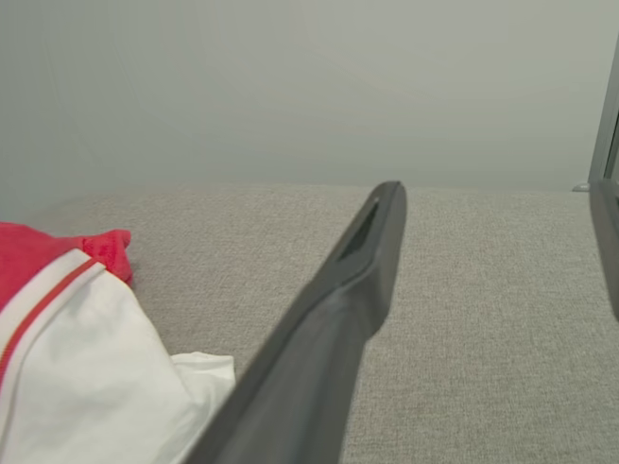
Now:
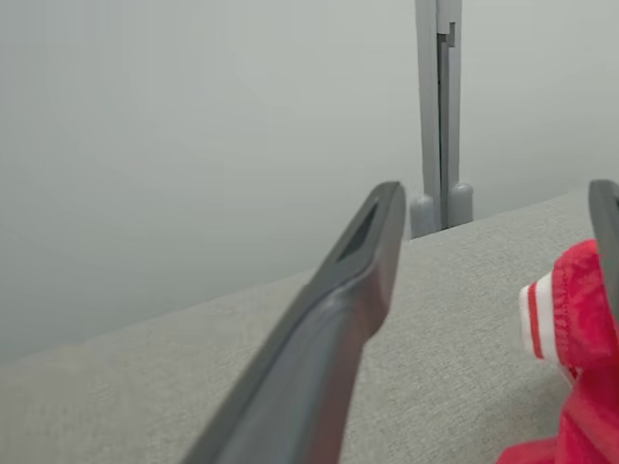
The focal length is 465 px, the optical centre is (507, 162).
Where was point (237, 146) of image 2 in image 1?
[460, 97]
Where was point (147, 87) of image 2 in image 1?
[416, 37]
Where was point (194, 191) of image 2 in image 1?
[420, 124]
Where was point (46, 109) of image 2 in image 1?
[351, 37]
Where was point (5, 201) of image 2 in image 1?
[305, 95]
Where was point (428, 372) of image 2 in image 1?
[586, 254]
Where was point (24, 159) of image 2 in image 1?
[326, 68]
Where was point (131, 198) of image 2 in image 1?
[380, 117]
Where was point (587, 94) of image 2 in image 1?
out of view
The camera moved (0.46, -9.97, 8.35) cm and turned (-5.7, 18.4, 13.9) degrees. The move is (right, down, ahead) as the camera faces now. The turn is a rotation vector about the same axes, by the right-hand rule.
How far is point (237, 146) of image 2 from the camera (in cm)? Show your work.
Match in image 1: (460, 97)
Lens distortion: small
With the camera's turn undone = (460, 97) rotated by (5.7, -18.4, -13.9) degrees = (274, 75)
Parallax in y = 75 - 146 = -71 px
Pixels from centre = 75 - 162 = -87 px
Depth = (focal length * move down - pixels from centre * move ahead) / parallax = (465 * (-9.97) - (-87) * 8.35) / (-71) = (-4636.05 - (-726.45)) / (-71) = -3909.6 / (-71) = 55.1 cm
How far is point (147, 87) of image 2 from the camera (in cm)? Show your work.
Match in image 1: (416, 37)
Lens distortion: too large to triangulate
Depth by eye: about 47.5 cm
